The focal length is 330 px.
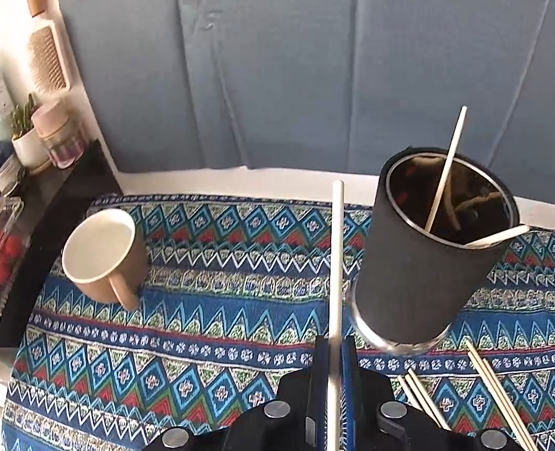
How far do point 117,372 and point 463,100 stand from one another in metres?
0.497

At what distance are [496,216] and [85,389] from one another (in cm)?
43.0

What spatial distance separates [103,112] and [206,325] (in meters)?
0.359

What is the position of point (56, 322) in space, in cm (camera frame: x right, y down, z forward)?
(-29.1, 11.0, 33.5)

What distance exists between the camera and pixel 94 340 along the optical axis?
0.318m

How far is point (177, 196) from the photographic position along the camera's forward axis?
45.2 cm

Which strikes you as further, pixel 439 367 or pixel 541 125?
pixel 541 125

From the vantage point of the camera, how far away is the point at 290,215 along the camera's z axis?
1.340ft

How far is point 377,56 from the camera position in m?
0.313

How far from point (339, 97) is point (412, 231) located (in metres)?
0.241

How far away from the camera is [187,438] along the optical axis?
0.065m

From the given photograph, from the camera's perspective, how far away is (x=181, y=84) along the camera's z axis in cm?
38.5

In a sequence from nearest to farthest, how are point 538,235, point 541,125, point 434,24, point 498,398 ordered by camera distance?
point 498,398 → point 434,24 → point 541,125 → point 538,235

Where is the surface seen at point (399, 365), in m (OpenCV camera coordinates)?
(0.116, 0.136, 0.278)

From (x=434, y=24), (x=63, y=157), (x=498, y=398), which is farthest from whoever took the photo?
(x=63, y=157)

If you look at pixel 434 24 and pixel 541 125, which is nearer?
pixel 434 24

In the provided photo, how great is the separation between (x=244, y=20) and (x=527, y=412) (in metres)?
0.519

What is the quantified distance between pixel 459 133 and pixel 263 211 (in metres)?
0.259

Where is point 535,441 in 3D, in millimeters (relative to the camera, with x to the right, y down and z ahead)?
(255, 215, 194)

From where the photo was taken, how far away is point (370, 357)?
0.287 m

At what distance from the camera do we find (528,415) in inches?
8.48

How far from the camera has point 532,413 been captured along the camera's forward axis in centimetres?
21.5

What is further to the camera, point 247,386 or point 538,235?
point 538,235
